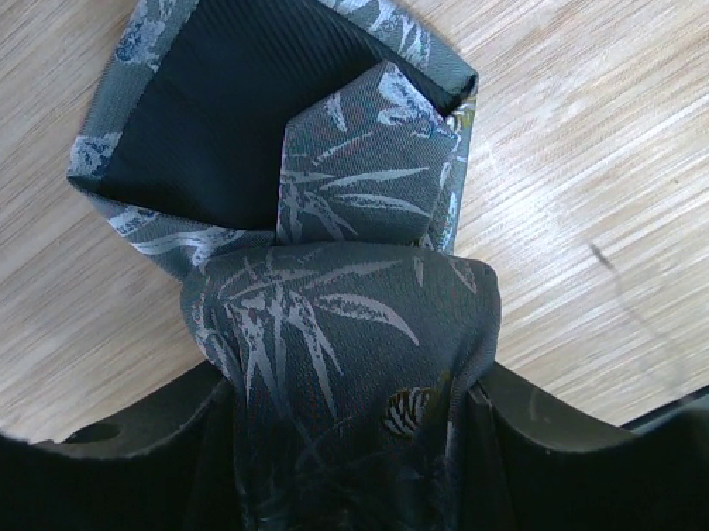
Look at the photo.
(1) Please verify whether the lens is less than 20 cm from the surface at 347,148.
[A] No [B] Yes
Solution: B
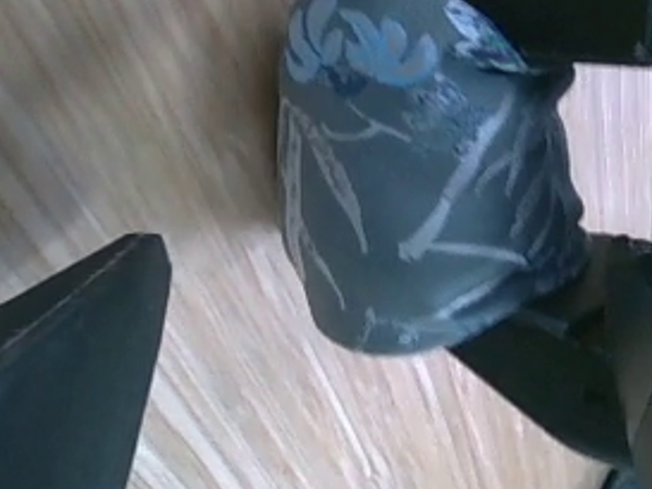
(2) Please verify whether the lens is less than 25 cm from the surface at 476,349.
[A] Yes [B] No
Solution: A
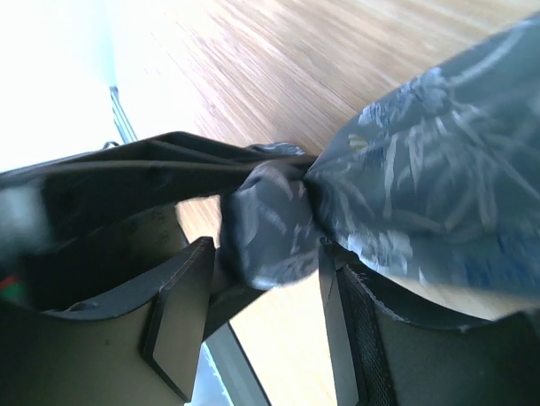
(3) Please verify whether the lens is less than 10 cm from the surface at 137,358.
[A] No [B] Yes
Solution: B
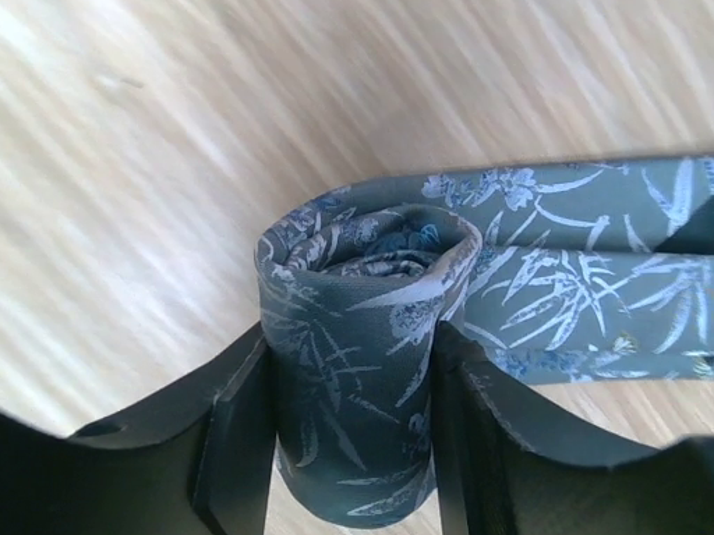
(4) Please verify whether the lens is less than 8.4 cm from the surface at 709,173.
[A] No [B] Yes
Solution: A
